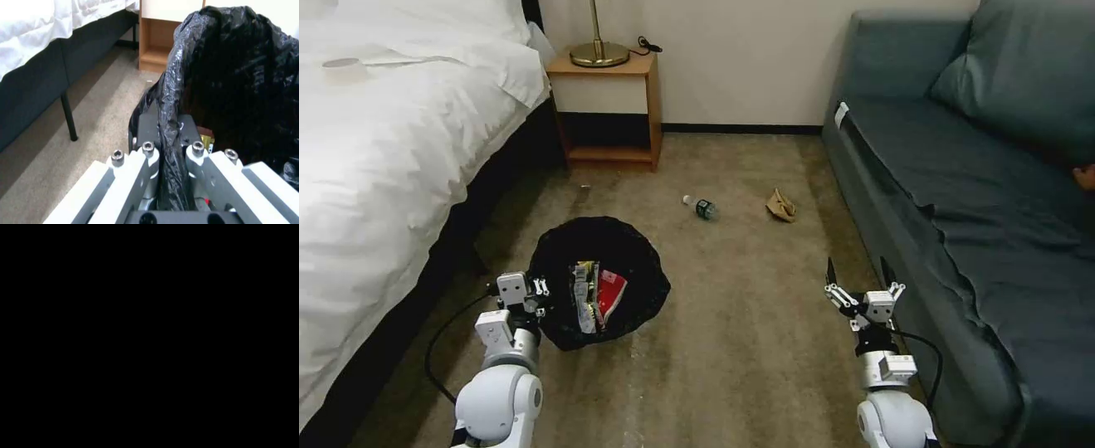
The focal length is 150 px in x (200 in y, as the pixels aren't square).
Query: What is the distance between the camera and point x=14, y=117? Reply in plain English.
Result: Roughly 353 millimeters.
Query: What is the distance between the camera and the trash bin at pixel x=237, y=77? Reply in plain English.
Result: Roughly 186 millimeters.
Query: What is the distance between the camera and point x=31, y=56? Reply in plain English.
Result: Roughly 300 millimeters.
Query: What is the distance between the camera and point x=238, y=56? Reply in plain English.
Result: Roughly 167 millimeters.
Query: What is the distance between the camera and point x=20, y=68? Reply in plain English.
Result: Roughly 344 millimeters.
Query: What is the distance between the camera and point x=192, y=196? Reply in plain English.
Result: Roughly 90 millimeters.
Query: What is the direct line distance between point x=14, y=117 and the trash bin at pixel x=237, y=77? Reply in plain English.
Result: approx 458 millimeters
